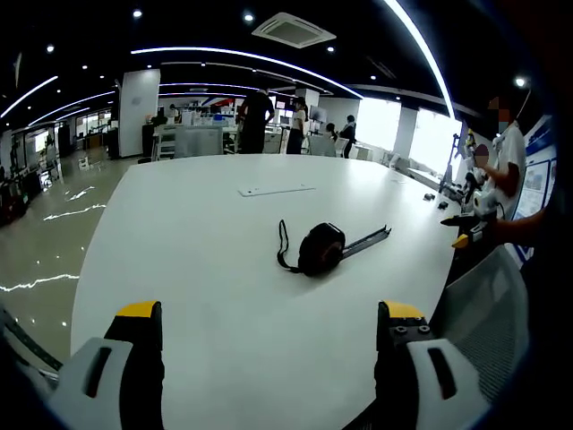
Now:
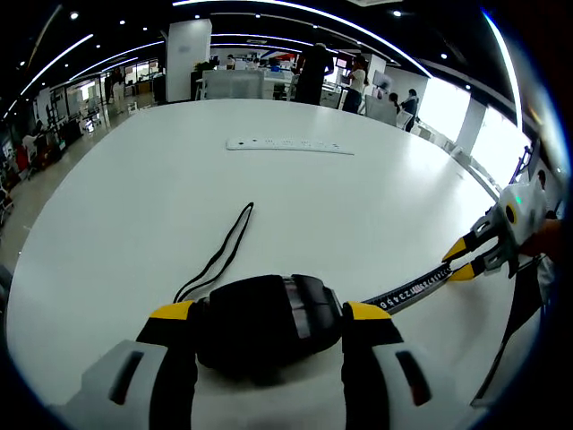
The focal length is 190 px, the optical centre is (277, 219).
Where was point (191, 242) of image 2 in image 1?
[263, 240]
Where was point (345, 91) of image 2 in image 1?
[286, 131]
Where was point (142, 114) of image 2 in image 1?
[133, 171]
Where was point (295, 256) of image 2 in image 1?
hidden
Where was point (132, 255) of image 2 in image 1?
[234, 252]
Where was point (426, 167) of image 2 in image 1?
[364, 184]
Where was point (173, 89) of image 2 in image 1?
[126, 143]
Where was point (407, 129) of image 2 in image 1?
[346, 153]
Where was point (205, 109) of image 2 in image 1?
[193, 167]
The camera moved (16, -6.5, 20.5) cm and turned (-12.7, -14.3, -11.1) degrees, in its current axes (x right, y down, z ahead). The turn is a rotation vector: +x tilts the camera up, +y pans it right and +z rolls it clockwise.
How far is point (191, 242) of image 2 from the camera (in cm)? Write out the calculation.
Match in image 1: (263, 240)
Lens distortion: too large to triangulate
Depth by eye ≈ 18.4 cm
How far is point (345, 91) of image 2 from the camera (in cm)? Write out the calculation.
Match in image 1: (286, 131)
Lens distortion: too large to triangulate
Depth by eye ≈ 270.4 cm
